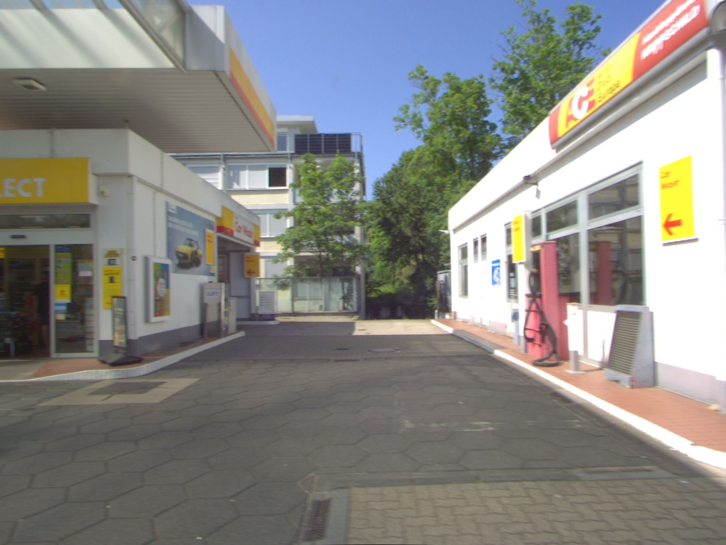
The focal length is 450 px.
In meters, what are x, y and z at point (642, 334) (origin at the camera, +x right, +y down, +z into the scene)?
(3.53, 0.75, 5.51)

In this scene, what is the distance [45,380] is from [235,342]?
5.01 m

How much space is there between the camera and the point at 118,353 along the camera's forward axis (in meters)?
8.34

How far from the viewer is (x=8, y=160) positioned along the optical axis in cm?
846

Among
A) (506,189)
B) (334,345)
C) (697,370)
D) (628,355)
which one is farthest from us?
(334,345)

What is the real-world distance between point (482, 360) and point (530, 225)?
2724 mm

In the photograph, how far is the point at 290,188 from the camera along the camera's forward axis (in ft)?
88.9

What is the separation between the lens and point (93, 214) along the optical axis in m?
8.73

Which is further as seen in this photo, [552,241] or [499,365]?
[552,241]

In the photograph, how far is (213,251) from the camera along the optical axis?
1340cm

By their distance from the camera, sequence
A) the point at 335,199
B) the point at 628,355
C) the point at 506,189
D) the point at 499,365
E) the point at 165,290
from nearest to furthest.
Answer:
the point at 628,355 < the point at 499,365 < the point at 165,290 < the point at 506,189 < the point at 335,199

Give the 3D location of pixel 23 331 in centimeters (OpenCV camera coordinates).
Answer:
(-704, 119, 945)

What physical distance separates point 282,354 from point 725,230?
328 inches

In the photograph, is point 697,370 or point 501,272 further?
point 501,272

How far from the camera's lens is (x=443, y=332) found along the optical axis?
48.6 feet

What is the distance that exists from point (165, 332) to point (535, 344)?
26.3ft

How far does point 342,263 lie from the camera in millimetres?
24253

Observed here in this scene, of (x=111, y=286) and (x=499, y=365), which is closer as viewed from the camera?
(x=499, y=365)

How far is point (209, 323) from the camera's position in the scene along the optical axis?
12664 mm

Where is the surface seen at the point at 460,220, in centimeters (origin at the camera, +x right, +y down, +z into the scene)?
(360, -185, 1633)

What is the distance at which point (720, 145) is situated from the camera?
14.3ft

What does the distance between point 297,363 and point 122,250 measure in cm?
396

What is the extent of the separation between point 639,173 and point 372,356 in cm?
603
